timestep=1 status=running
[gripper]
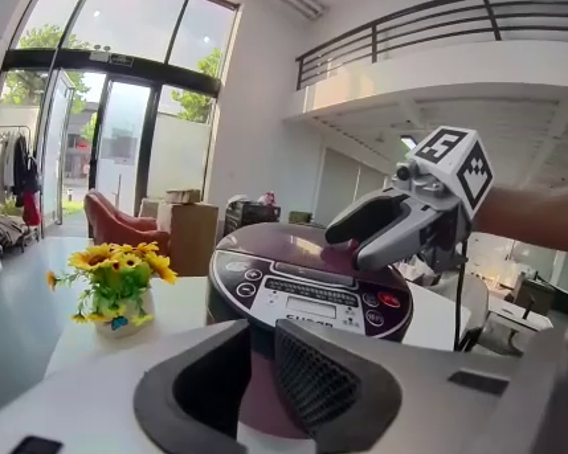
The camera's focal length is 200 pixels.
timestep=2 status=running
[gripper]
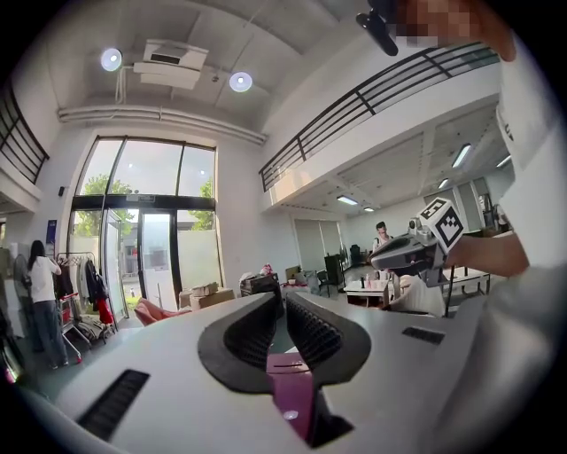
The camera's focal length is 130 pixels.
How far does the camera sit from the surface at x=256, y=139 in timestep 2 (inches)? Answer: 150.6 inches
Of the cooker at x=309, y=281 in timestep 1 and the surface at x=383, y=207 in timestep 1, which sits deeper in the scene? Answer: the surface at x=383, y=207 in timestep 1
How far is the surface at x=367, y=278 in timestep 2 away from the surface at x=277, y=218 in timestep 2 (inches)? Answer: 113.4 inches
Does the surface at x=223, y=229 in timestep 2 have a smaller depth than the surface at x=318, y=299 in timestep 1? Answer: no
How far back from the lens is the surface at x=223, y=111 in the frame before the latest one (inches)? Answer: 107.9 inches
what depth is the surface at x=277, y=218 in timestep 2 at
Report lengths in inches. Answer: 158.2 inches
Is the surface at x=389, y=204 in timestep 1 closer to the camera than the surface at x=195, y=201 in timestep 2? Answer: yes
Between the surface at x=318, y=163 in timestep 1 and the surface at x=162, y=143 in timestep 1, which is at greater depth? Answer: the surface at x=318, y=163 in timestep 1
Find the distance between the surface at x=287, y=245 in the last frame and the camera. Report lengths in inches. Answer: 159.7 inches
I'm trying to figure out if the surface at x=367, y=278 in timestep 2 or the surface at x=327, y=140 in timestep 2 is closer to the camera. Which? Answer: the surface at x=367, y=278 in timestep 2
